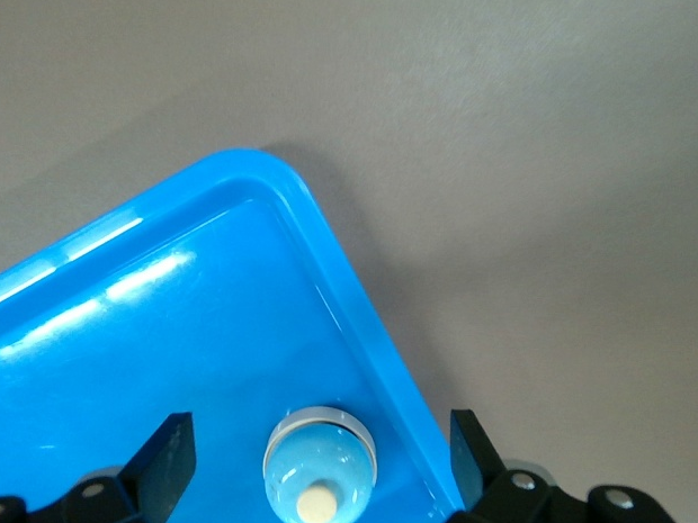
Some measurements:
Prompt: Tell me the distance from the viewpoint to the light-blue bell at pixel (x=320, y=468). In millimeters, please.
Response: 225 millimeters.

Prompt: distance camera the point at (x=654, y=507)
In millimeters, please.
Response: 93 millimeters.

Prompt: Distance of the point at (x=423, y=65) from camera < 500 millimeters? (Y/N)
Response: Y.

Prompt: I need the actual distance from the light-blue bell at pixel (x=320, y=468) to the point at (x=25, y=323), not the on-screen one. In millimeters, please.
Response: 182 millimeters.

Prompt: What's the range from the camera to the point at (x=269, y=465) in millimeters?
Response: 235 millimeters.

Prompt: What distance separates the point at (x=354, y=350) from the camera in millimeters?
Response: 236 millimeters.

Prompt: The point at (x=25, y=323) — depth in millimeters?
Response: 242 millimeters.

